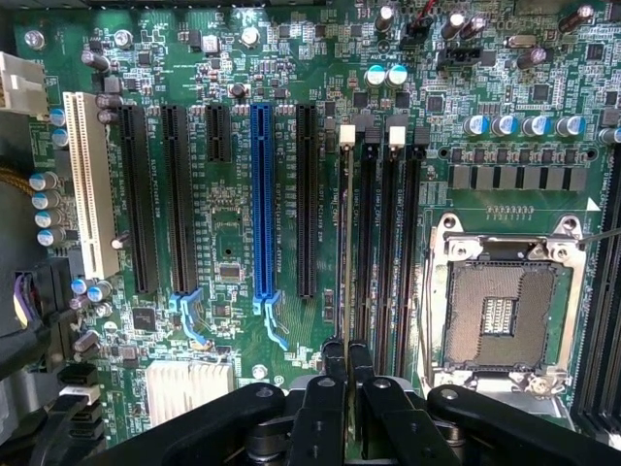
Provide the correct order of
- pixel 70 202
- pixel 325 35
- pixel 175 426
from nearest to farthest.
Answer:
pixel 175 426 → pixel 325 35 → pixel 70 202

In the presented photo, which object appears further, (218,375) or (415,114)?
(218,375)

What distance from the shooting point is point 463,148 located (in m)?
0.174

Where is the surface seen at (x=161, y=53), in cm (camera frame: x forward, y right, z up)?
(17.2, -6.7, 8.3)

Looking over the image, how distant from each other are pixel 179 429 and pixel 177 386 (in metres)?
0.127

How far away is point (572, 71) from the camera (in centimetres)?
16.4

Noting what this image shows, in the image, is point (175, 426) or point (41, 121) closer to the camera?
point (175, 426)

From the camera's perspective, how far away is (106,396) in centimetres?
21.2

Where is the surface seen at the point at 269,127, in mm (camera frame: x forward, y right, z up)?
(167, -18, 48)

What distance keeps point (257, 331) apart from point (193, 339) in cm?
3.5

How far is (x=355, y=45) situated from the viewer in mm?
167

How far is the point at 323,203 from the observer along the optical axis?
182 millimetres

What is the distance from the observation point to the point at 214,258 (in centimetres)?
19.1

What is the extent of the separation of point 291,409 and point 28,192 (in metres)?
0.171

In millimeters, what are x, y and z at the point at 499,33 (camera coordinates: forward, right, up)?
(163, 82, 88)

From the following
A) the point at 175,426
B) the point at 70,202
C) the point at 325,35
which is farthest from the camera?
the point at 70,202

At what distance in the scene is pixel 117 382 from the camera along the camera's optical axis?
0.688ft

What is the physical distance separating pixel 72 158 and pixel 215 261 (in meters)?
0.079

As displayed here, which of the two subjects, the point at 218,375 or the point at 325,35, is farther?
the point at 218,375

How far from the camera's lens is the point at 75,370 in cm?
20.4

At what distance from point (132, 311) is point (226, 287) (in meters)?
0.053

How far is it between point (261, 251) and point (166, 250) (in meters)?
0.050

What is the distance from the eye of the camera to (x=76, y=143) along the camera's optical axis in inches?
6.60
